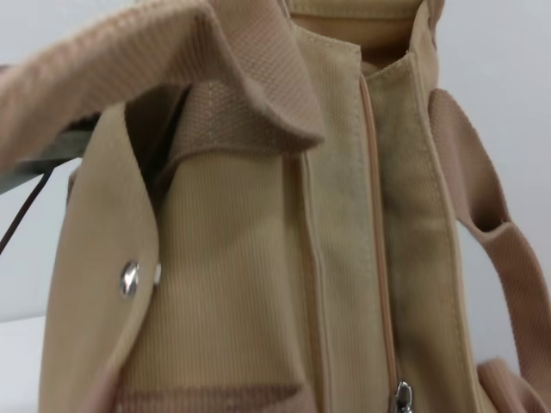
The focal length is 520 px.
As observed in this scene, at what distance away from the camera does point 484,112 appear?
0.517 meters

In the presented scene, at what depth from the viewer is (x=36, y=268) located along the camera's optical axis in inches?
28.99

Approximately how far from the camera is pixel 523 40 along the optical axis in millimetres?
491

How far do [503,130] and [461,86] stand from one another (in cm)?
6.2

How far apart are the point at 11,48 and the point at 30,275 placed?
0.306m

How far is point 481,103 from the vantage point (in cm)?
51.8

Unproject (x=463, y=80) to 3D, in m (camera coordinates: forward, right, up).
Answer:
(0.529, 0.184, 0.129)

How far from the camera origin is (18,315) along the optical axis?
731mm

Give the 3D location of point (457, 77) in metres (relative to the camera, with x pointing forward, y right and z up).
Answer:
(0.533, 0.179, 0.133)

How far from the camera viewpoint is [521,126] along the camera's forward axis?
1.628ft

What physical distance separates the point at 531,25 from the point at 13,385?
0.691 m

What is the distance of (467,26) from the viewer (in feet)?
1.721

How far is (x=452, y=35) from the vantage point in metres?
0.535
